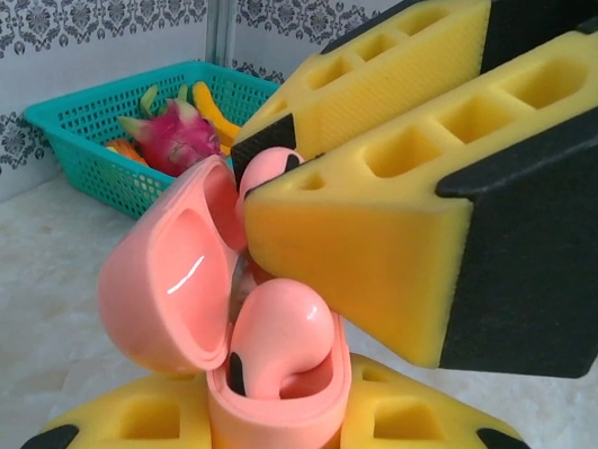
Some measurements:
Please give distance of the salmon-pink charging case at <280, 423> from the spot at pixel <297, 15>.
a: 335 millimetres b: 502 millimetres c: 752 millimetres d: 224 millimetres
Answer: c
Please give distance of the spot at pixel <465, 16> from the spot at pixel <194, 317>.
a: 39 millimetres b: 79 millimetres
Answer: b
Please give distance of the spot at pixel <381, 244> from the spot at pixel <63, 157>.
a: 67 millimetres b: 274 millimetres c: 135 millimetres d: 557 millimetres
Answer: d
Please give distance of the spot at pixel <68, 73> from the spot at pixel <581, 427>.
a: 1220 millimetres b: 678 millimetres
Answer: b
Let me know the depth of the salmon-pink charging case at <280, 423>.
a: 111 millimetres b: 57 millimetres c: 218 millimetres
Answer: b
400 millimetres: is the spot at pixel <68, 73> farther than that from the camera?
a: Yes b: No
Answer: a
